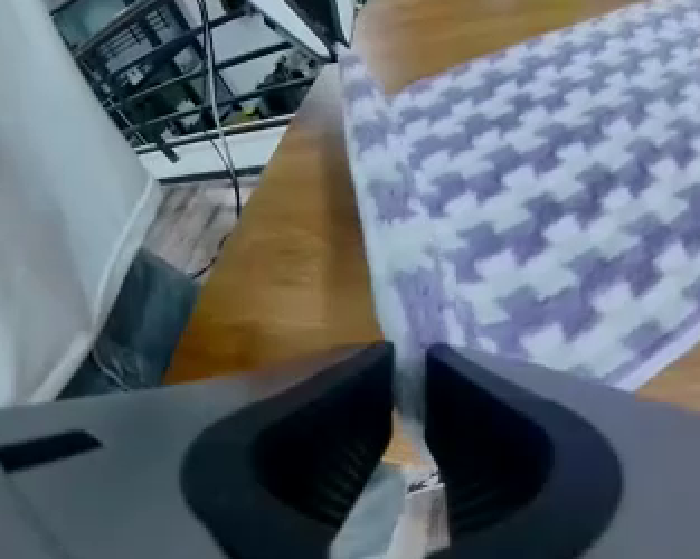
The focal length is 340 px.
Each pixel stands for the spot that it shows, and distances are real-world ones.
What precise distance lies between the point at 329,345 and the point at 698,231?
26.3 centimetres

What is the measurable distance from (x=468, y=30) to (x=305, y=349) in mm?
445

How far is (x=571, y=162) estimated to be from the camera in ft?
0.70

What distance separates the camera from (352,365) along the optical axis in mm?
101

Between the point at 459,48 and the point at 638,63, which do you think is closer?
the point at 638,63

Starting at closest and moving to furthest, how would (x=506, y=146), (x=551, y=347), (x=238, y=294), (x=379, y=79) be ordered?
(x=551, y=347) → (x=506, y=146) → (x=238, y=294) → (x=379, y=79)

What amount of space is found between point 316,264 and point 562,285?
184mm

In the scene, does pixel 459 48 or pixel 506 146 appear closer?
pixel 506 146

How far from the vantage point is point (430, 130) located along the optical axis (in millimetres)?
291

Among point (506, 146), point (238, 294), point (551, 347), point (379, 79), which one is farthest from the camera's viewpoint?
point (379, 79)

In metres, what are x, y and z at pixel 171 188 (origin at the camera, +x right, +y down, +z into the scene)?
(-1.311, -0.589, 2.306)

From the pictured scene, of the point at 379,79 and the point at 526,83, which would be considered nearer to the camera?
the point at 526,83

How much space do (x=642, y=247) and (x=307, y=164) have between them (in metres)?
0.31

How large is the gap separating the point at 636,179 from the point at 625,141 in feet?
0.13

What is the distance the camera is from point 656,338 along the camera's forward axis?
148 millimetres

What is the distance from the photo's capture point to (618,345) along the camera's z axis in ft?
0.52

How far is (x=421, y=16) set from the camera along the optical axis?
0.42m

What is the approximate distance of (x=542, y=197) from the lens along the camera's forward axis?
21.3 cm

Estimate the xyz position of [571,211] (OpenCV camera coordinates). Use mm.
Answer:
(153, -41, 199)

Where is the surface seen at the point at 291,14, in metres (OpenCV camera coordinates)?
(-0.063, -0.230, 0.242)

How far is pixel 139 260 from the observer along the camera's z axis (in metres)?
0.33

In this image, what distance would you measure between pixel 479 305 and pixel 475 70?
0.27m

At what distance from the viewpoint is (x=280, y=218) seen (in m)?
0.32
